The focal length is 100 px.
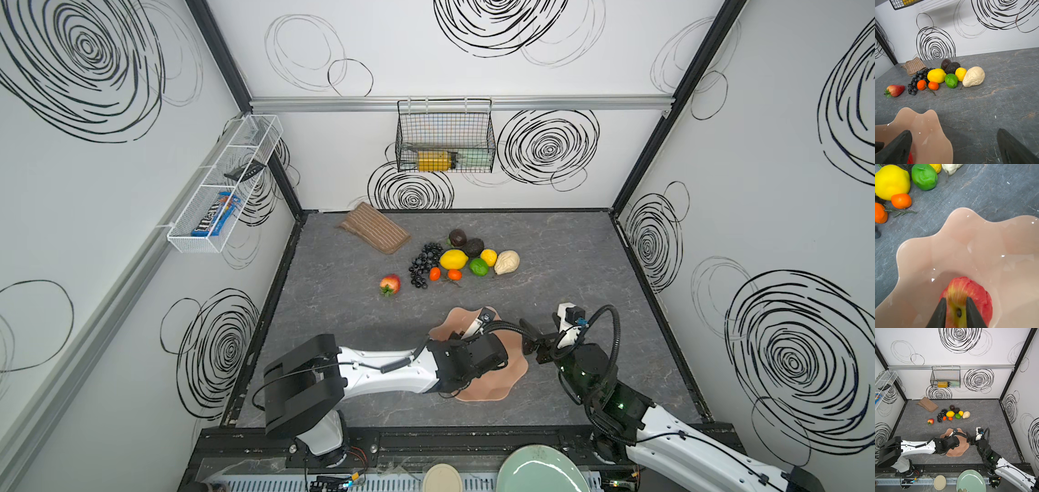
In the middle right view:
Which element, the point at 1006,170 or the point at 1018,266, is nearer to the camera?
the point at 1018,266

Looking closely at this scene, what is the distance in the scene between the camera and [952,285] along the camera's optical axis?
10.7cm

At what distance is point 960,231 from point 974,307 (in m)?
0.10

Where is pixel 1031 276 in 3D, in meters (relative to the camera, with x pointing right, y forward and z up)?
(0.104, 0.133, -0.040)

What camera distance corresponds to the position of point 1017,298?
0.460 ft

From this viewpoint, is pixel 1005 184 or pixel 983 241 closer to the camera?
pixel 983 241

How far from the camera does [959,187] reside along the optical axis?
0.799 ft

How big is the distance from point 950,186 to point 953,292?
0.799ft

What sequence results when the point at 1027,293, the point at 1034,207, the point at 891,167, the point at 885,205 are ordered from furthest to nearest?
the point at 885,205
the point at 891,167
the point at 1034,207
the point at 1027,293

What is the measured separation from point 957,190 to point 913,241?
17.7cm

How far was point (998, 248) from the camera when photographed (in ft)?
0.50

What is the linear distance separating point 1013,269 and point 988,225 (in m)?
0.07

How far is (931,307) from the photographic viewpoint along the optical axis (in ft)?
0.50

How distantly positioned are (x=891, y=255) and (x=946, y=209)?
0.526 feet

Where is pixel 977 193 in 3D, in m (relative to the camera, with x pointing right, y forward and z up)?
(0.049, 0.229, 0.119)

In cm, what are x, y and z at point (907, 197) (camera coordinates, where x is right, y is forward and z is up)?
(-11.7, 22.7, 10.7)

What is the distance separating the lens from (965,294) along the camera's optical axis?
0.10 metres

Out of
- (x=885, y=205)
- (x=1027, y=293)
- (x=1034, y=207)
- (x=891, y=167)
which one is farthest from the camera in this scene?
(x=885, y=205)

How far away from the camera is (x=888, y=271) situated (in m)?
0.20

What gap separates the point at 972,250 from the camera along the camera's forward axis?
16.4 cm

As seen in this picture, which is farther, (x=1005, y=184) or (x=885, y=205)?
(x=885, y=205)

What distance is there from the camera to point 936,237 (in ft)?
0.48

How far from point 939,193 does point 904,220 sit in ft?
0.36
